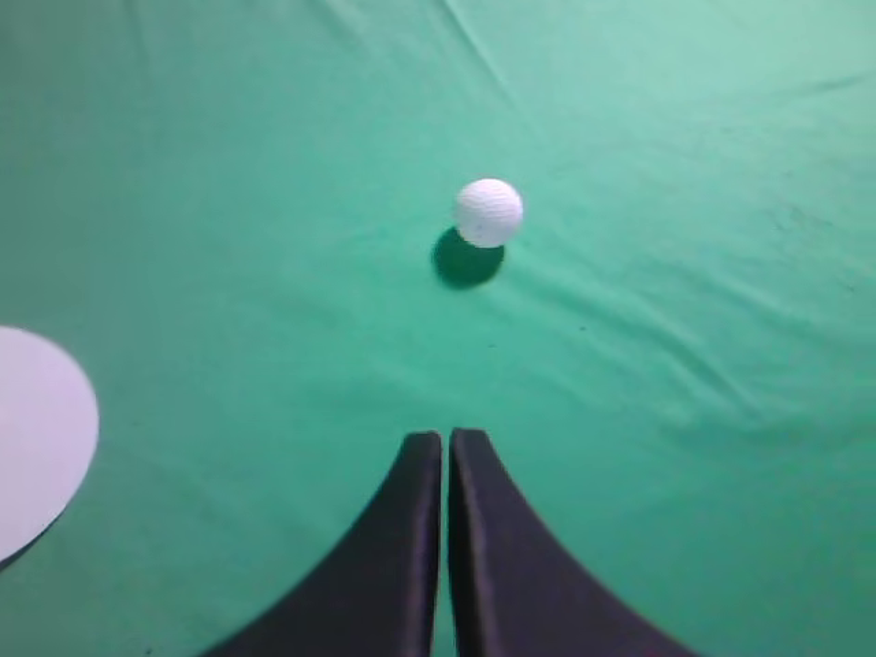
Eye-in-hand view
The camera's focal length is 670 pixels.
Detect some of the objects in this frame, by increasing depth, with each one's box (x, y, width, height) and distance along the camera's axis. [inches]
white round plate: [0, 327, 99, 236]; 12.4 in
white golf ball: [456, 179, 67, 69]; 14.6 in

